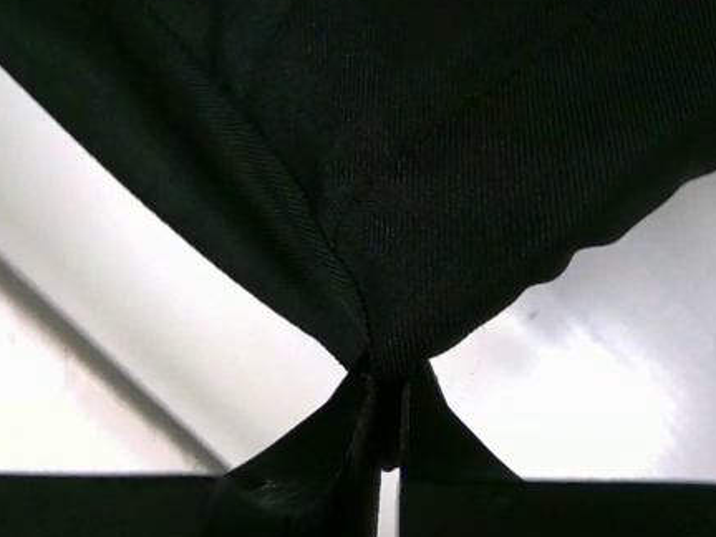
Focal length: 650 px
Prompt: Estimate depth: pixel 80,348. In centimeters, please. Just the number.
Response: 36.1

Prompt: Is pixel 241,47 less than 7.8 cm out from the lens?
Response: No.

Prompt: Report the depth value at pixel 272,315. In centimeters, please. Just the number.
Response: 31.0

